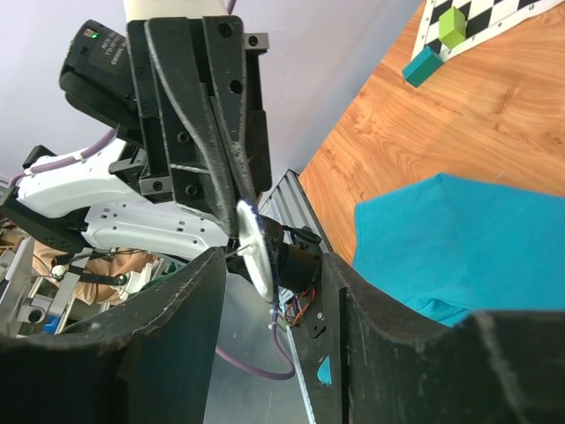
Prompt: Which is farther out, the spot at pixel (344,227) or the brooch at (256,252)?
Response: spot at pixel (344,227)

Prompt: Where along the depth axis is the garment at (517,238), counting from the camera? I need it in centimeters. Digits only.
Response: 30.6

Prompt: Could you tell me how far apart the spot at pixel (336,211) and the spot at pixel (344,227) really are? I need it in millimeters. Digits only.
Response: 41

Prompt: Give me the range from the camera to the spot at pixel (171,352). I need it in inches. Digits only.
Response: 3.4

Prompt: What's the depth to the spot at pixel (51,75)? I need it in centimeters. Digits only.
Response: 65.0

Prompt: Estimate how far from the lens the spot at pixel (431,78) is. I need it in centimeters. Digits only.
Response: 53.7

